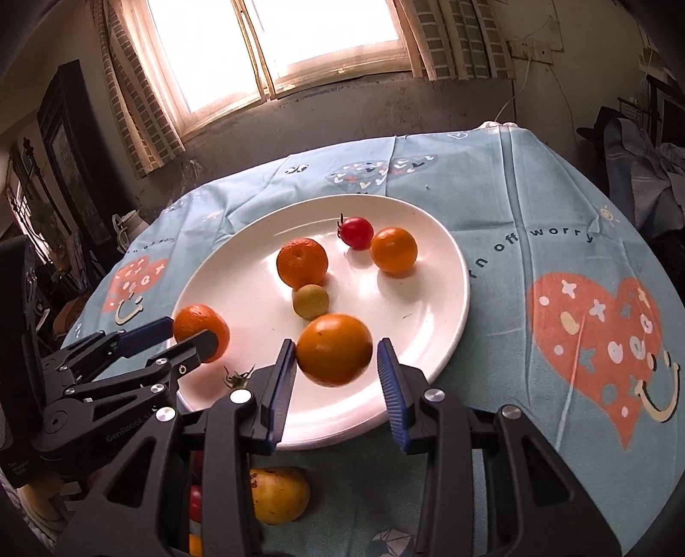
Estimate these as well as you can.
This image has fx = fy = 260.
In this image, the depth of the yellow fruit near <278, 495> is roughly 99 millimeters.
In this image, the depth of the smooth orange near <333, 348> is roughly 108 millimeters.
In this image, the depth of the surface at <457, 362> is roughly 148 millimeters.
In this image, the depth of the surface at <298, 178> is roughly 432 millimeters.
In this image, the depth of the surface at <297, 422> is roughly 144 millimeters.
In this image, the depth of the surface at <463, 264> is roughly 169 millimeters.
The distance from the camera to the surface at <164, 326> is 174 millimeters.
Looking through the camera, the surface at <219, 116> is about 880 millimeters away.
